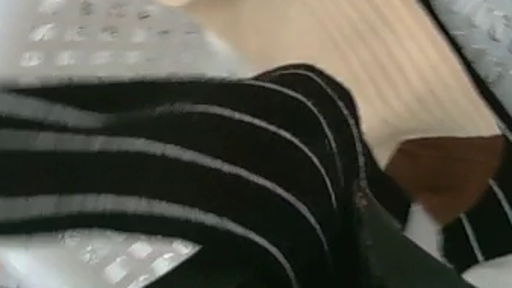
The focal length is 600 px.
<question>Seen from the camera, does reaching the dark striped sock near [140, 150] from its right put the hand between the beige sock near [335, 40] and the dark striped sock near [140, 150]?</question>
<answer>Yes.</answer>
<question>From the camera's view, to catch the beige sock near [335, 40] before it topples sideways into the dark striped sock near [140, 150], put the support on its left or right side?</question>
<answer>Left.</answer>
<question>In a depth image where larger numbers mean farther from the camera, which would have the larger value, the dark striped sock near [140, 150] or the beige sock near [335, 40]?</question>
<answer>The beige sock.</answer>
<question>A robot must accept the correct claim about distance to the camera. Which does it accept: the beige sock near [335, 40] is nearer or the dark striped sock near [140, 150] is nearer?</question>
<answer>The dark striped sock is nearer.</answer>
